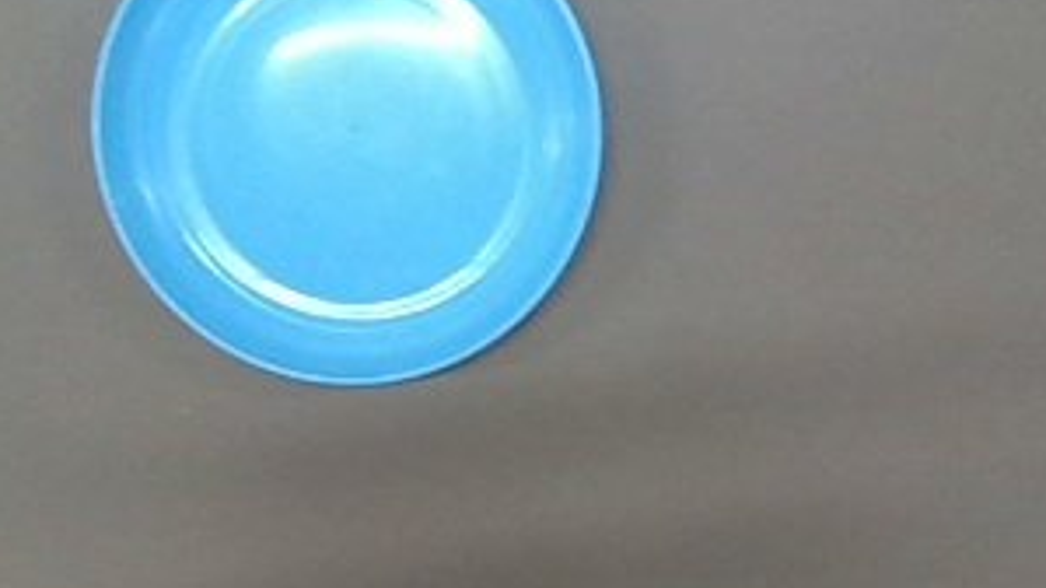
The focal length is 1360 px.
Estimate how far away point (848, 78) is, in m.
0.548
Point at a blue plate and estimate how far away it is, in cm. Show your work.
Position in the image: (344, 110)
Edges: (96, 127), (599, 127)
Apparent span = 599 - 96 = 503 px
Real span: about 19.7 cm
Depth = focal length * real span / apparent span = 1360 * 19.7 / 503 = 53.3 cm
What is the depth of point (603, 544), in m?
0.582
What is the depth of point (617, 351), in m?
0.567
